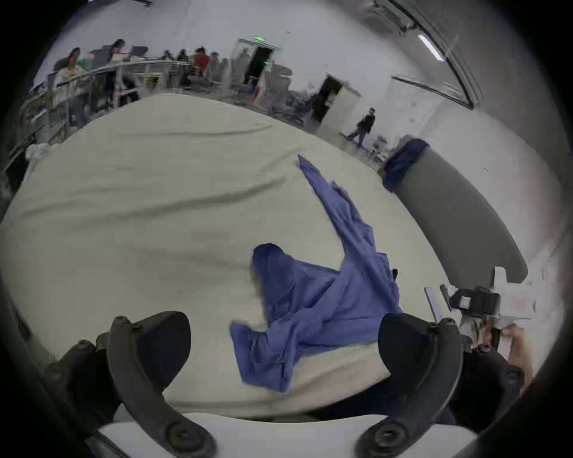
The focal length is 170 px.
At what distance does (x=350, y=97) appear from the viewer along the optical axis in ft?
17.08

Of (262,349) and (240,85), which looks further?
(240,85)

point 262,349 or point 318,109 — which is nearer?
point 262,349

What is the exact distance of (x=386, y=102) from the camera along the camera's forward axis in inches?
204.43

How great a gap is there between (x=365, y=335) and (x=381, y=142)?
7.42m

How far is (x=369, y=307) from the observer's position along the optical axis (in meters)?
0.33

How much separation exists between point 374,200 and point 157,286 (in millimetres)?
977

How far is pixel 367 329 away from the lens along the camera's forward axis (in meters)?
0.28

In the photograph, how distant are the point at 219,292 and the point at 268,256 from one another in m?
0.11

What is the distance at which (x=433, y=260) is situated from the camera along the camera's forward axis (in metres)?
0.76

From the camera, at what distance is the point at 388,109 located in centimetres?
540.7

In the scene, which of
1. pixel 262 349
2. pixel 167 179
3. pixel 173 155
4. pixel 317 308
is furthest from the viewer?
pixel 173 155

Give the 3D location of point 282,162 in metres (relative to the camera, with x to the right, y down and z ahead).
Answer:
(-0.017, -0.265, 0.631)

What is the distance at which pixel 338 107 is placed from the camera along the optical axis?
558.5cm

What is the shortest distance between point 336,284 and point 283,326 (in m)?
0.15

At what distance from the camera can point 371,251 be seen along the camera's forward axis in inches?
17.48

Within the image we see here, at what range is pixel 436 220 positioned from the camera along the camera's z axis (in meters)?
0.85

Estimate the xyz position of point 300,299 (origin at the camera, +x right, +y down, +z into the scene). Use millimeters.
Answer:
(23, 120, 276)

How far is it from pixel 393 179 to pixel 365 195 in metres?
0.61

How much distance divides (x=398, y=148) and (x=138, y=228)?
174.4 cm

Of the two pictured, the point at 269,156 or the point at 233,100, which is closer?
the point at 269,156

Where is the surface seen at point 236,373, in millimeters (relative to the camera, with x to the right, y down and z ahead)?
(-66, 191, 166)

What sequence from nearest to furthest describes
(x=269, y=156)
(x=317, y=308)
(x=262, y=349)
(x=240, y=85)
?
(x=262, y=349) < (x=317, y=308) < (x=269, y=156) < (x=240, y=85)
